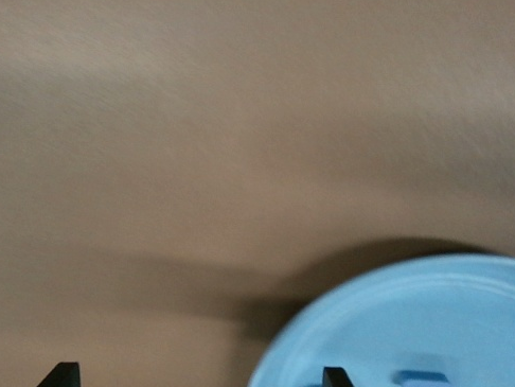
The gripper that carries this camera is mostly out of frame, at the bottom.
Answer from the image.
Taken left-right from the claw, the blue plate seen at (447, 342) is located five inches right.
